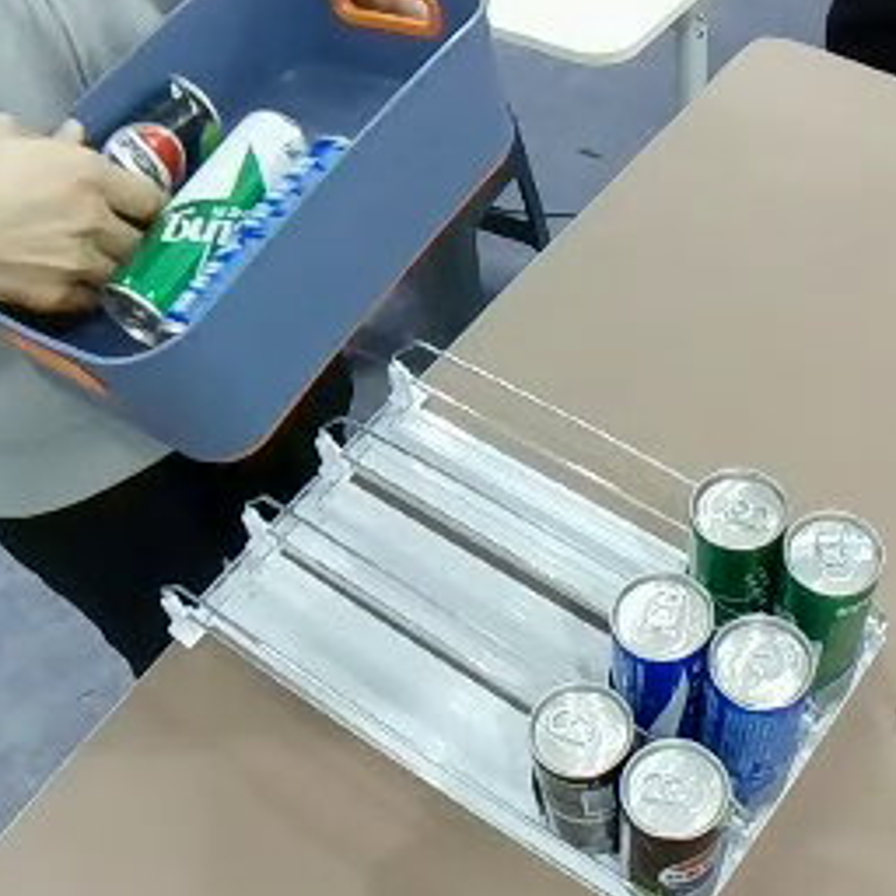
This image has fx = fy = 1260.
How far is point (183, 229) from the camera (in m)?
0.61
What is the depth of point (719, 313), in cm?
90.2
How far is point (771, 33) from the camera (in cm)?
253.9
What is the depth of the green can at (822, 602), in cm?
64.4
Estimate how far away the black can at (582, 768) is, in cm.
60.1
